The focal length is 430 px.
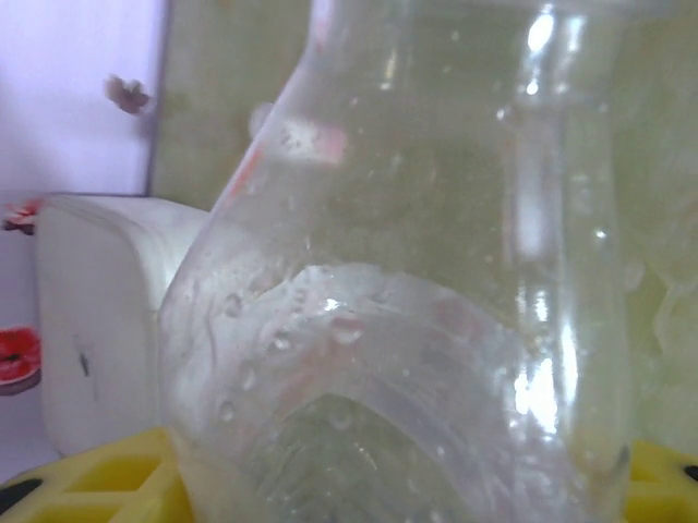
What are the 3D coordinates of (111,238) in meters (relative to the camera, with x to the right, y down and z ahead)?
(-0.162, -0.016, 0.284)

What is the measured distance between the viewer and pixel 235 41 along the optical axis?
0.328 metres

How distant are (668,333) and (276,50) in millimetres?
285

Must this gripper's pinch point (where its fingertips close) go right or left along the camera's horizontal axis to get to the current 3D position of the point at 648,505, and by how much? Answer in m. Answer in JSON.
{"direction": "right", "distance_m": 0.039}

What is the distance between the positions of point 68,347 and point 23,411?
6.96 inches

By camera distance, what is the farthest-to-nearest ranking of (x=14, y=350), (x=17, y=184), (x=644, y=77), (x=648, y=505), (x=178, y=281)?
1. (x=14, y=350)
2. (x=17, y=184)
3. (x=178, y=281)
4. (x=644, y=77)
5. (x=648, y=505)

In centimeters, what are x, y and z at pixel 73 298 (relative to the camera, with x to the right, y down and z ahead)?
(-22.9, 2.9, 34.5)

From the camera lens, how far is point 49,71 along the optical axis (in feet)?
1.182

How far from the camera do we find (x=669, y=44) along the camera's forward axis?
0.159 m

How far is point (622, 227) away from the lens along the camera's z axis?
0.568 feet

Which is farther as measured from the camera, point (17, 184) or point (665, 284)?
point (17, 184)

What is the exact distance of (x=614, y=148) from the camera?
173 mm

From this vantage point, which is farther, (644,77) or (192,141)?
(192,141)

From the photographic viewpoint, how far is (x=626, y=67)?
168 millimetres

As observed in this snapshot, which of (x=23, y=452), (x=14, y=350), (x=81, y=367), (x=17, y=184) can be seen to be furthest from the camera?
(x=23, y=452)

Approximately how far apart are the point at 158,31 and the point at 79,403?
35.1 cm

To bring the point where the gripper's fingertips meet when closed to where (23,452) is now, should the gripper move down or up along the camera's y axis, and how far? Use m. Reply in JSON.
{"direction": "down", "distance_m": 0.185}

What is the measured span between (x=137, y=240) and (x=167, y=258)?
0.069ft

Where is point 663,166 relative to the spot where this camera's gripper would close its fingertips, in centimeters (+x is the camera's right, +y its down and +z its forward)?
(11.9, -7.4, 7.0)

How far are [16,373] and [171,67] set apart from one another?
358mm

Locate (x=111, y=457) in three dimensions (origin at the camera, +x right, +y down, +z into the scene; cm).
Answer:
(-4.0, 3.3, 7.1)

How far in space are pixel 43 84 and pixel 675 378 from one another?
0.482m

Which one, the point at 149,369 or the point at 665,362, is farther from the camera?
the point at 149,369

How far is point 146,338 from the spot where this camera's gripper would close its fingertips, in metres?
0.222

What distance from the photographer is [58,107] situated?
375 millimetres

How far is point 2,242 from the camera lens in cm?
38.8

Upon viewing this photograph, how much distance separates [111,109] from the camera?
405 mm
